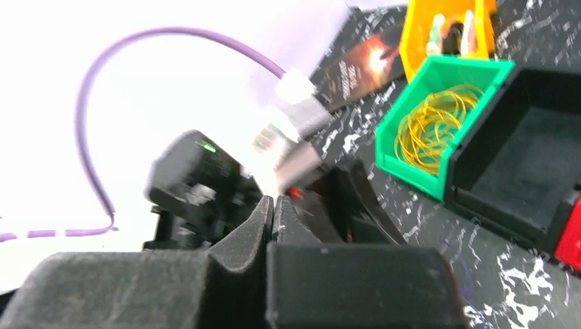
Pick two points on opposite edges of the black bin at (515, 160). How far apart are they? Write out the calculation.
Real span: about 18.0 cm
Edges: (492, 225), (563, 71)
Span in the image = sqrt((563 - 492)^2 + (225 - 71)^2) = 170 px
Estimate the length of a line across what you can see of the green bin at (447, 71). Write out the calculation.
Real span: about 18.1 cm
Edges: (402, 179), (465, 59)
Span in the image = sqrt((465 - 402)^2 + (179 - 59)^2) = 136 px
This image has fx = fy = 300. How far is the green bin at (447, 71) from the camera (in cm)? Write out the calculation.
Distance = focal length * real span / span in the image = 300 * 18.1 / 136 = 39.9 cm
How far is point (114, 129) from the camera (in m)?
0.63
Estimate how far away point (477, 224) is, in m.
0.37
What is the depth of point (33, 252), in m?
0.28
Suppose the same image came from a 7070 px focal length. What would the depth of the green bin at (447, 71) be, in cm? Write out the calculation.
Distance = focal length * real span / span in the image = 7070 * 18.1 / 136 = 940.9 cm
